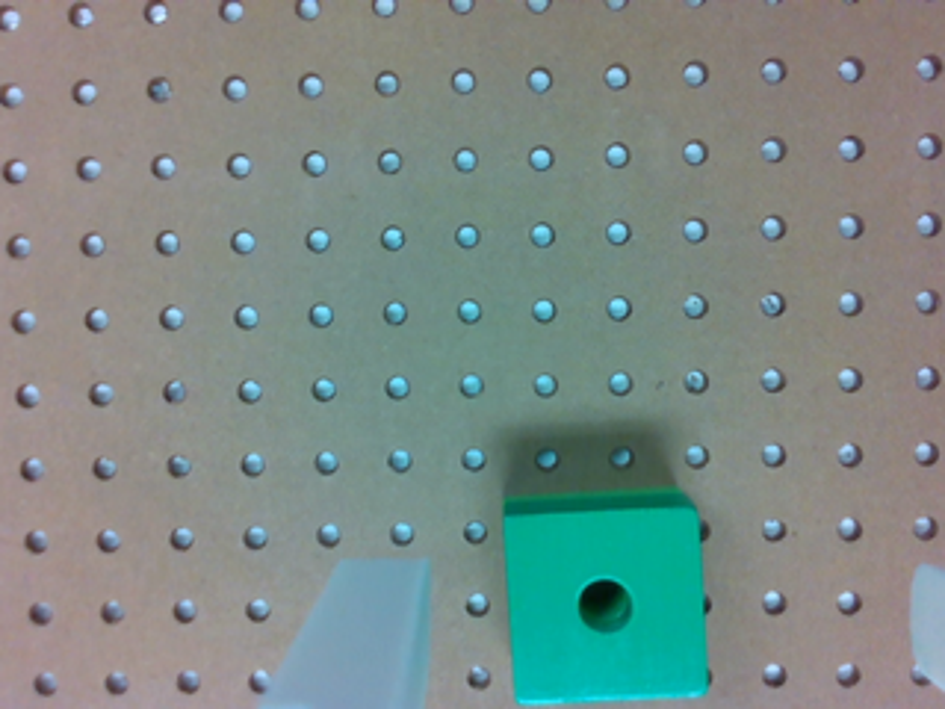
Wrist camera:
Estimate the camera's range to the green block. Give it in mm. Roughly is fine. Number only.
303

